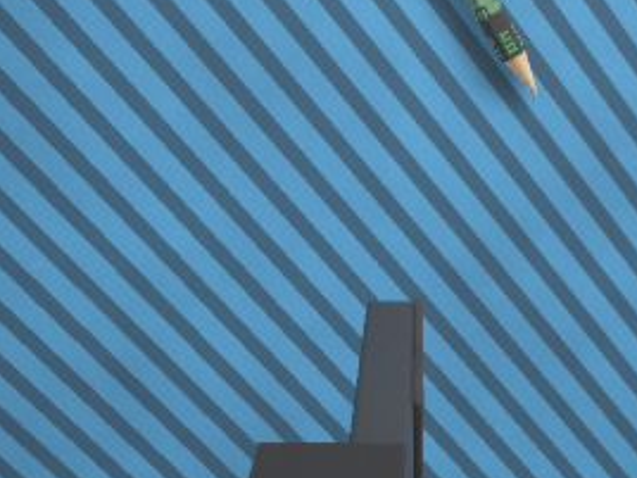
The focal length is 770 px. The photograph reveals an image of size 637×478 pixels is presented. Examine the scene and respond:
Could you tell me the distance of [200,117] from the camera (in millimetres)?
249

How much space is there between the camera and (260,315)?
26.9cm

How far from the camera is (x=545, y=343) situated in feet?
0.889

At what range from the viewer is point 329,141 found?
25.0 centimetres

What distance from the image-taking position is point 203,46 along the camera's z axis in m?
0.242

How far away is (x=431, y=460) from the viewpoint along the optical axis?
0.937 ft

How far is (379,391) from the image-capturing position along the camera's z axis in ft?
0.370
